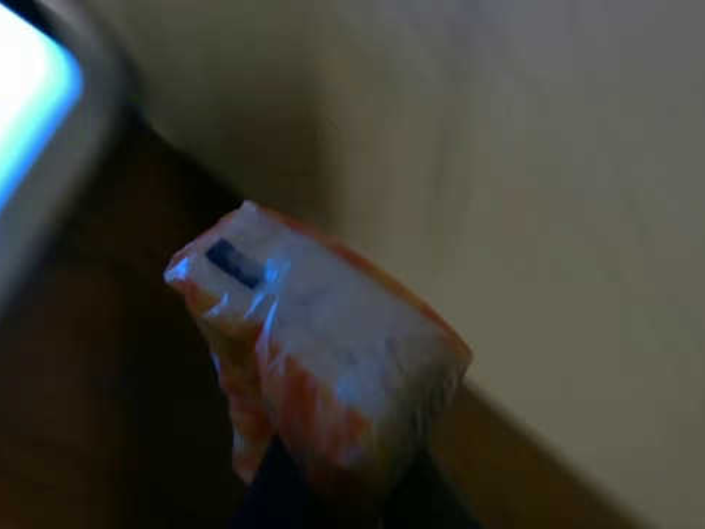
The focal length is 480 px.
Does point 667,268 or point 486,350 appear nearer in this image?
point 667,268

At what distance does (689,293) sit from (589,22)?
13.7 centimetres

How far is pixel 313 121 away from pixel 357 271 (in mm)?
135

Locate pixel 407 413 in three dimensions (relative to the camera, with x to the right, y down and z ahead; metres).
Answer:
(0.008, 0.021, 0.068)

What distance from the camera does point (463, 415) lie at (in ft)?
1.166

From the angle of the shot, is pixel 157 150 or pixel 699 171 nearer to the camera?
pixel 699 171

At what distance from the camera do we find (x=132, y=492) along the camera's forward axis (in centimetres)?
19.4

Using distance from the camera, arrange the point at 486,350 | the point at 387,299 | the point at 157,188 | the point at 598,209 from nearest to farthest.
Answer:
1. the point at 387,299
2. the point at 598,209
3. the point at 157,188
4. the point at 486,350

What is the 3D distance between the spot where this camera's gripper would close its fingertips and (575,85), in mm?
131

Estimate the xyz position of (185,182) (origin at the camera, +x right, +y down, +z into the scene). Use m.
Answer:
(-0.083, -0.040, 0.232)

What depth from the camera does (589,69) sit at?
0.147 m

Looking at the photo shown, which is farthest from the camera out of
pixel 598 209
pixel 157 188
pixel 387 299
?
pixel 157 188

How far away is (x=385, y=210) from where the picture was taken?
23.5 cm

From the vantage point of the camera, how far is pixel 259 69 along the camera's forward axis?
18.6cm

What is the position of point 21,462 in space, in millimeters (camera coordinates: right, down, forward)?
(-122, 73, 169)

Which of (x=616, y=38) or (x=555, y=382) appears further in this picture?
(x=555, y=382)

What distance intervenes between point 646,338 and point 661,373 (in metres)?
0.038

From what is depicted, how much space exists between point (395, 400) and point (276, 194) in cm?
19.5

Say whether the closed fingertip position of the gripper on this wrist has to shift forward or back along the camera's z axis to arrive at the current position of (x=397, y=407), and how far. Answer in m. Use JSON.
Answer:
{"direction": "back", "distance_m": 0.028}

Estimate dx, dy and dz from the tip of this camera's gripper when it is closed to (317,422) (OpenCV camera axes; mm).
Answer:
(-1, -13, -29)

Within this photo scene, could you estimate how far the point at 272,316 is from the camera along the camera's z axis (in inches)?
2.96

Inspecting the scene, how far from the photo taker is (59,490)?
6.92 inches

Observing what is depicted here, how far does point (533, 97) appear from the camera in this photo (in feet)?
0.526

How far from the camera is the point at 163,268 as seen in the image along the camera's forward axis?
217mm

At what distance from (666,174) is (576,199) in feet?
0.100

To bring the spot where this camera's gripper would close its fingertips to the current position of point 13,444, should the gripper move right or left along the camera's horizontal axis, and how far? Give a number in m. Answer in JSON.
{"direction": "left", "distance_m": 0.120}

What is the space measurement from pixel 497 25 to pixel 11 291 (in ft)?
0.639
